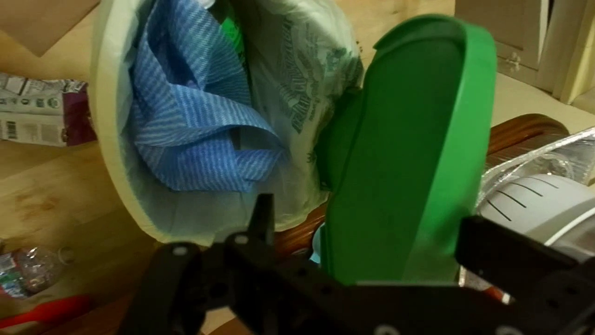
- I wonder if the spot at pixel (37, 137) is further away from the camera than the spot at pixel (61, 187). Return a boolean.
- false
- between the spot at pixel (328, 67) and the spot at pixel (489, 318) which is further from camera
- The spot at pixel (328, 67) is farther.
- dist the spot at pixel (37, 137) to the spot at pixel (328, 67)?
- My estimate is 356 millimeters.
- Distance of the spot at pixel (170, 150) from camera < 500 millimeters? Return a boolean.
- true
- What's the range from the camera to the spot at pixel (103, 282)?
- I'd estimate 610 millimeters.
